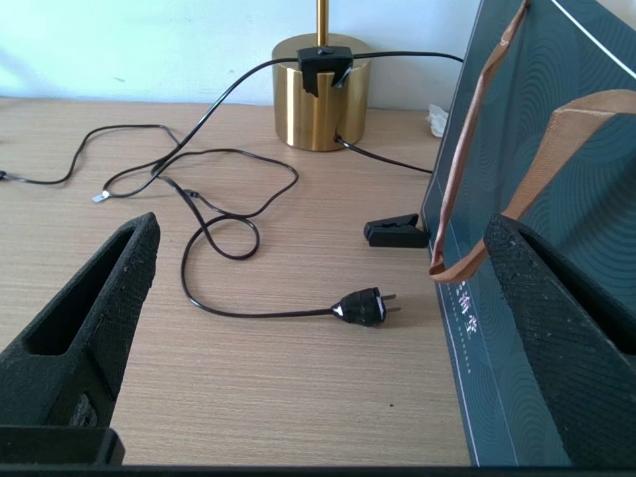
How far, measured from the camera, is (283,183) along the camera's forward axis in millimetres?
506

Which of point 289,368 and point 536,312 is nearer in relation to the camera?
point 536,312

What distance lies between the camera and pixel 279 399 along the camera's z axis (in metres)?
0.325

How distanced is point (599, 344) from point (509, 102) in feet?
0.743

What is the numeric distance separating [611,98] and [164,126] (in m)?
0.546

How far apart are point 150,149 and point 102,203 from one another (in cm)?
11.0

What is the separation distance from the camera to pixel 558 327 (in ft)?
0.301

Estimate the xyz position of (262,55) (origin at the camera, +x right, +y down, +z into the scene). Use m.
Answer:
(-0.077, -0.252, 0.582)

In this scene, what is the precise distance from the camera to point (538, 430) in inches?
9.06

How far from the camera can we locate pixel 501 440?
0.267m

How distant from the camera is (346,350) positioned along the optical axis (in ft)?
1.176

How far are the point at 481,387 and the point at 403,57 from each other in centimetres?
44.5

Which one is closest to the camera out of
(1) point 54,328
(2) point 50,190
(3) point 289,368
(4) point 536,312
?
(1) point 54,328

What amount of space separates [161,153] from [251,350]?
1.021ft

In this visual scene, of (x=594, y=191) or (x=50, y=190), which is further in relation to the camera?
(x=50, y=190)

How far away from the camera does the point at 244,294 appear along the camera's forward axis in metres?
0.393

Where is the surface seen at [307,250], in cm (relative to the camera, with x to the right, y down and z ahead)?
(-1.1, 1.2, 43.4)

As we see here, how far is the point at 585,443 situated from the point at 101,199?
495 mm

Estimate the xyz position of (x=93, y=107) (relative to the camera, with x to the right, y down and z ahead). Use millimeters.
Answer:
(-332, -194, 608)

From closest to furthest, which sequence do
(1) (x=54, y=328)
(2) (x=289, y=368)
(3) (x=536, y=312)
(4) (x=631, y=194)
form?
1. (1) (x=54, y=328)
2. (3) (x=536, y=312)
3. (4) (x=631, y=194)
4. (2) (x=289, y=368)

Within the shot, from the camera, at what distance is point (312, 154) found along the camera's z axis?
54.9cm

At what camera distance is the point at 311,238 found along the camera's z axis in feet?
1.469

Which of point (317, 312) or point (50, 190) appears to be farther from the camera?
point (50, 190)
